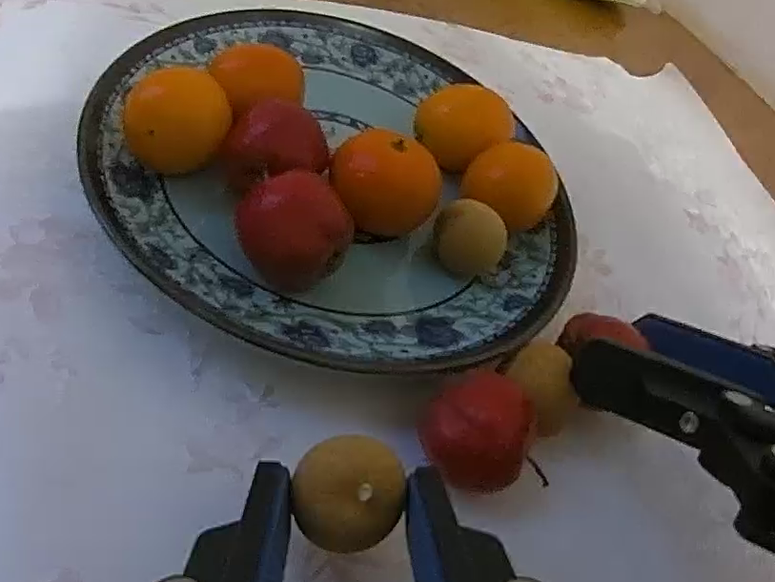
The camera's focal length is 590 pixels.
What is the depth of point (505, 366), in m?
0.167
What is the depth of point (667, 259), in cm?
24.5
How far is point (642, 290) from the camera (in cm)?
22.7
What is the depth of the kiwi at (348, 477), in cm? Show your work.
Actual size ~ 2.4 cm
Endpoints: (348, 435), (348, 552)
Size in pixels = 552 - 435 = 117 px
Depth = focal length * actual size / size in pixels = 590 * 2.4 / 117 = 12.1 cm
